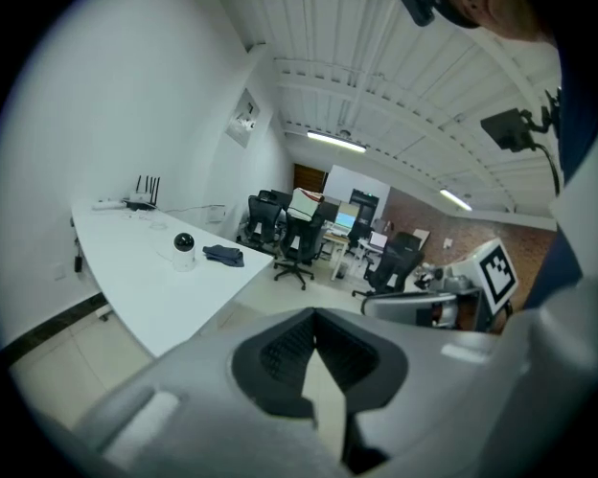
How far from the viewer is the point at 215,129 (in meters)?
1.114

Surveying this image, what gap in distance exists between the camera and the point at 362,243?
8.017 ft

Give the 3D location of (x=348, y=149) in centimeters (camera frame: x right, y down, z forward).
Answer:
(123.7, -228.6, 320.9)

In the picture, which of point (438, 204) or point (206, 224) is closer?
point (206, 224)

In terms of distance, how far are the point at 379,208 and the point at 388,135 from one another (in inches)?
108.32

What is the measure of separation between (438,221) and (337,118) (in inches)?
186.72

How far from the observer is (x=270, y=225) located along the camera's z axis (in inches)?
83.67

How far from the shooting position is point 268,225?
2114mm

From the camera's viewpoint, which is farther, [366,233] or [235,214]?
[366,233]

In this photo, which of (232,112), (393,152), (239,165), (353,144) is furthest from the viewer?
(393,152)

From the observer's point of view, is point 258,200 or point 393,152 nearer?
point 258,200

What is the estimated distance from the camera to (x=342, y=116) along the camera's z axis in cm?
207.2

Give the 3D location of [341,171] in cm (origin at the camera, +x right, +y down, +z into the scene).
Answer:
(134.1, -214.6, 422.7)

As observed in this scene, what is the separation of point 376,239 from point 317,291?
4.886 feet

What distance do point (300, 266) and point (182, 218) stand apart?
1846mm

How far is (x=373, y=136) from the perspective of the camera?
2.342 meters

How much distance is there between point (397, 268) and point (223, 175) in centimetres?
226.0

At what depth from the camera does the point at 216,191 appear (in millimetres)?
1433

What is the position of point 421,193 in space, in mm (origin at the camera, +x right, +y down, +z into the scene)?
(3457, -1314, 3213)

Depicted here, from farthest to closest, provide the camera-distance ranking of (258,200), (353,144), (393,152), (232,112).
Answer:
(393,152)
(353,144)
(258,200)
(232,112)

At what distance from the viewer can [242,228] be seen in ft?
7.084

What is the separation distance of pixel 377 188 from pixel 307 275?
3.860 meters

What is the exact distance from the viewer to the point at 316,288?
1.932m
